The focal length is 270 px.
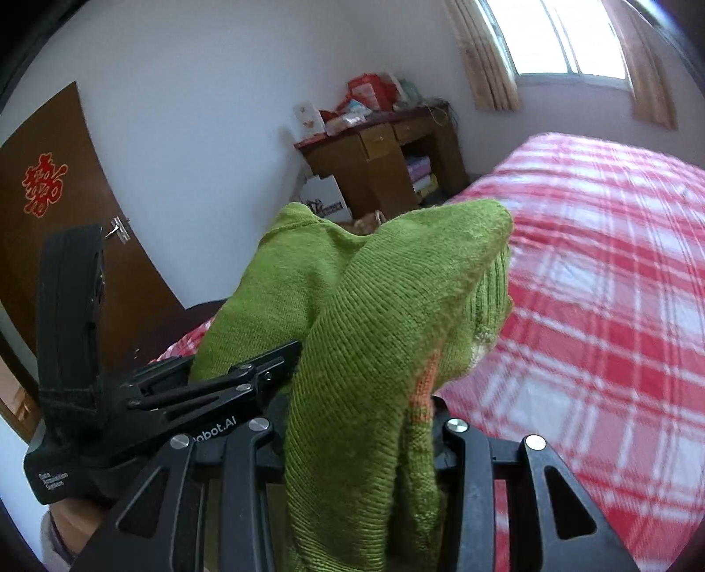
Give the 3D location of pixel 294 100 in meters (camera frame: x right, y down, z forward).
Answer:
(-0.420, -1.424, 1.477)

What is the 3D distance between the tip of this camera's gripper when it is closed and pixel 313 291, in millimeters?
54

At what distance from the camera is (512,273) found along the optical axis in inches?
9.93

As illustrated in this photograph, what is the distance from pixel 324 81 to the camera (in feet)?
5.066

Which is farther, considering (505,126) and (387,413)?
(505,126)

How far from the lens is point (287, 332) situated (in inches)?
5.32

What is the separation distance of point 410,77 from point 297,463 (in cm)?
259.8

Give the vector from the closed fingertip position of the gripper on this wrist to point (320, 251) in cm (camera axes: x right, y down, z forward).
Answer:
(-2.3, -7.0, 4.4)

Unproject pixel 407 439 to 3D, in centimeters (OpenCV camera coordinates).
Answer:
(1.4, 3.6, 6.5)

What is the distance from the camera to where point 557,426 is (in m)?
0.130

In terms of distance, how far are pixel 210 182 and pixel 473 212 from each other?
1.671 metres

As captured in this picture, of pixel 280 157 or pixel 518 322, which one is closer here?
pixel 518 322

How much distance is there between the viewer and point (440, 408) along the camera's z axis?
0.083m

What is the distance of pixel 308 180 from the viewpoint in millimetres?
1648

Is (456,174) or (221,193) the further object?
(456,174)

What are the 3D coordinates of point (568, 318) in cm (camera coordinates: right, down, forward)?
(18.8, 1.4, 18.5)

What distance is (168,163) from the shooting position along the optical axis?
1.122 metres

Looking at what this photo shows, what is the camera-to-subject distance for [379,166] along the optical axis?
4.636 ft

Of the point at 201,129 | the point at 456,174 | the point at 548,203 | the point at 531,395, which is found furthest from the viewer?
the point at 456,174

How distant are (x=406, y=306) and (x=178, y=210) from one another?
5.400 ft

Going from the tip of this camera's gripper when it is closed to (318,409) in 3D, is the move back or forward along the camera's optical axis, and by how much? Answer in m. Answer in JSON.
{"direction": "back", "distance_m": 0.060}

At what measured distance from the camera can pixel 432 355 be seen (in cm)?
7.3

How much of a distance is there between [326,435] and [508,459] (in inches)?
2.15

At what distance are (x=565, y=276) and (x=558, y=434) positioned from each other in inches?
6.73

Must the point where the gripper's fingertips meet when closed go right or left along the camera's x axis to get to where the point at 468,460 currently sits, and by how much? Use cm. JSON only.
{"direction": "right", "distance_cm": 3.0}

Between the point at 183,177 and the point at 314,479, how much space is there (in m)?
1.691

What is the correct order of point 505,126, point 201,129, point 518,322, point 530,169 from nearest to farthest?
point 518,322, point 530,169, point 201,129, point 505,126
